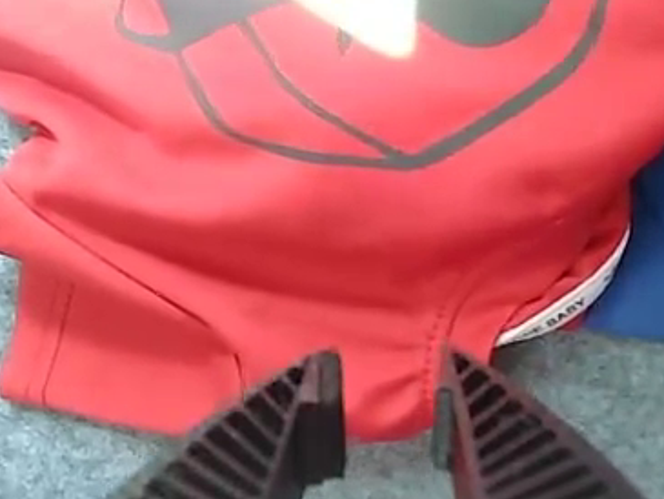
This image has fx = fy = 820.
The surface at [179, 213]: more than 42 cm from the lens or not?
no
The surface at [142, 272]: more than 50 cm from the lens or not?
no
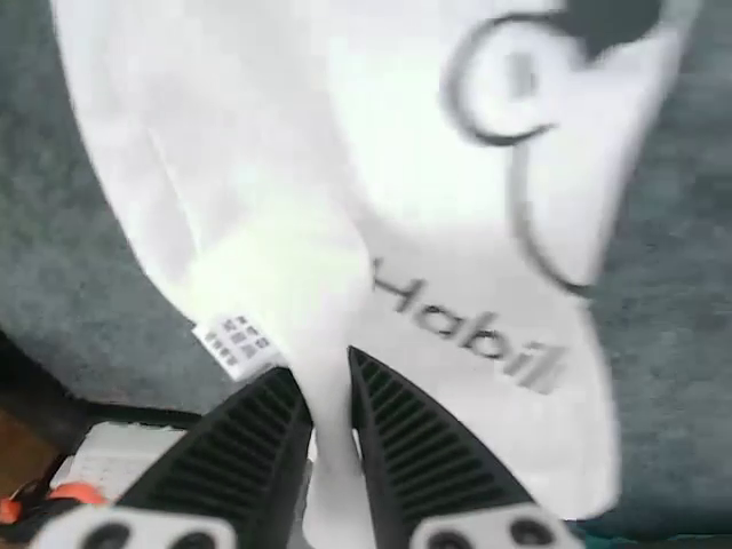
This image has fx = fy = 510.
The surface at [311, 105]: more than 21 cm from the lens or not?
no
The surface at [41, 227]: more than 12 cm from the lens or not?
yes
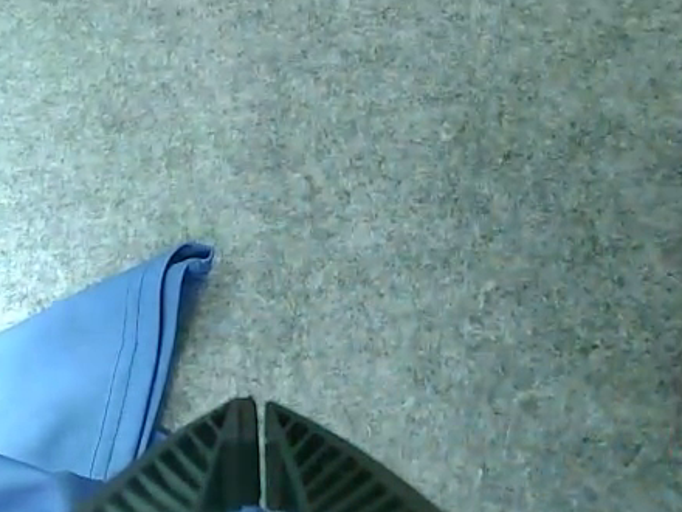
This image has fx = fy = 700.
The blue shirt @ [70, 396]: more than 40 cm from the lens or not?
no
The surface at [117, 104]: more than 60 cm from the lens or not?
no
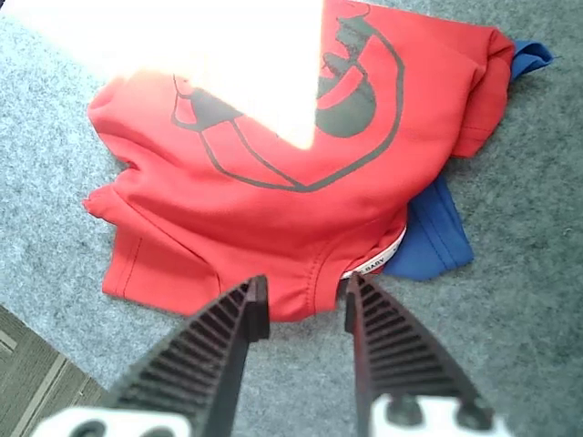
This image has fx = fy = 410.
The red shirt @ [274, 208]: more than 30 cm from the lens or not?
no
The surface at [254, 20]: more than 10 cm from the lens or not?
yes
